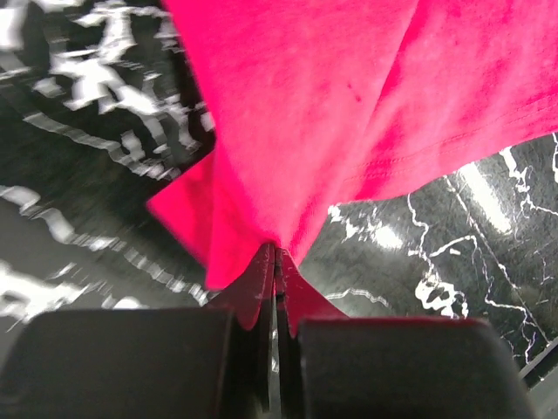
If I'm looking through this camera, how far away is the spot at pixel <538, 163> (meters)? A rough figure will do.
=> 0.23 meters
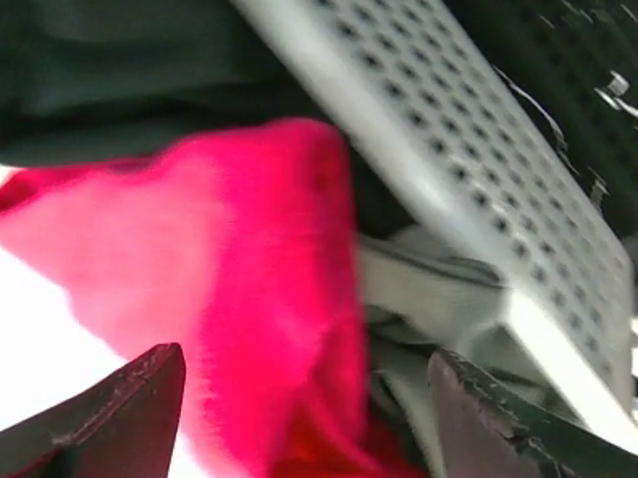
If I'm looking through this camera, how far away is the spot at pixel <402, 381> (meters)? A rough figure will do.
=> 0.18 meters
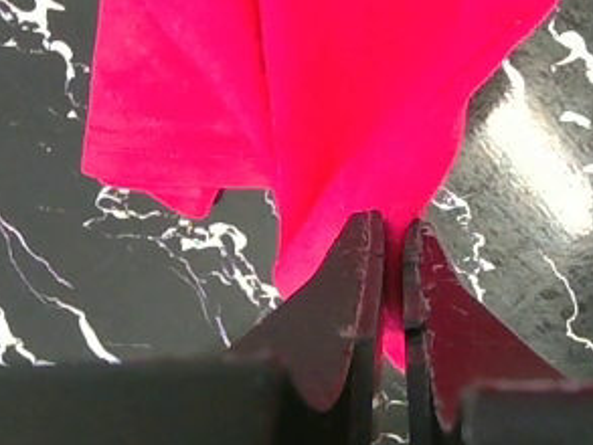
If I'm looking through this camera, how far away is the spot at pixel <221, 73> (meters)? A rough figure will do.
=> 0.30 meters
